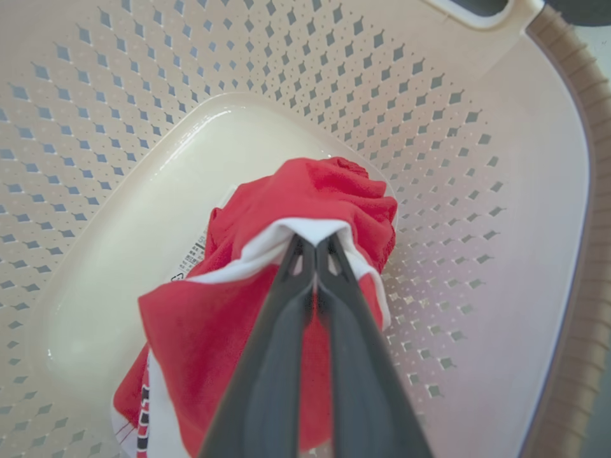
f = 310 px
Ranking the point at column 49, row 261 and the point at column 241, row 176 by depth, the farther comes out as the point at column 241, row 176.
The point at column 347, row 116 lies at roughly 212 mm from the camera.
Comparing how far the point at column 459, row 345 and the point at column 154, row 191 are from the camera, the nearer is the point at column 459, row 345.
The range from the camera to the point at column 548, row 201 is 126 mm.
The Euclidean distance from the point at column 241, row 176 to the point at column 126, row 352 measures 136 mm.
